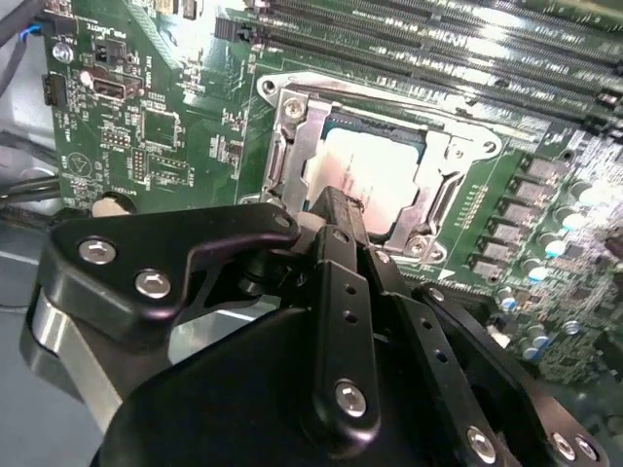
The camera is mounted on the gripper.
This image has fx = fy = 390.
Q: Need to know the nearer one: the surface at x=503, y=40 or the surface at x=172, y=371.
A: I'd say the surface at x=172, y=371.
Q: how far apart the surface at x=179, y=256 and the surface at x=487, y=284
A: Estimated: 16.6 cm.
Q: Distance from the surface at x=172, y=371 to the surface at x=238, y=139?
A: roughly 12.7 cm
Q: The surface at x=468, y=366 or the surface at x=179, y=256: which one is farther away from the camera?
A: The surface at x=468, y=366, by depth.
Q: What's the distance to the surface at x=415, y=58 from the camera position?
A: Approximately 14.6 cm.
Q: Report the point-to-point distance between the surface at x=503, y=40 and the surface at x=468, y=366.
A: Roughly 11.6 cm.
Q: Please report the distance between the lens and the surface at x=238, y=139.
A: I'd estimate 17.2 cm.
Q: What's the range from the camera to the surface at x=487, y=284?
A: Estimated at 19.5 cm.
